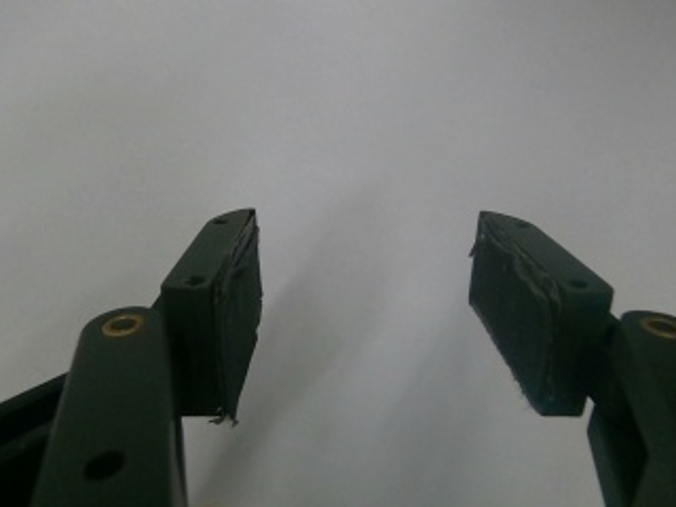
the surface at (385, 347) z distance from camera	14.5 cm.
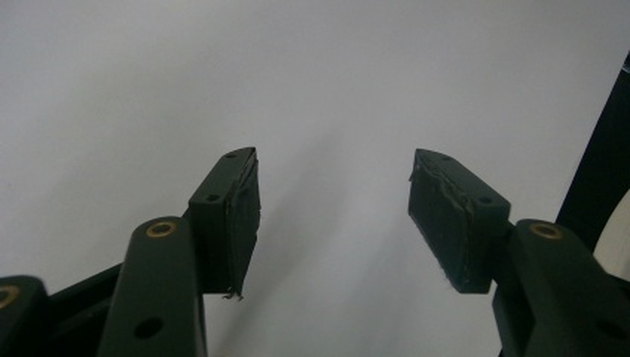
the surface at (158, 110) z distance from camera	14.9 cm.
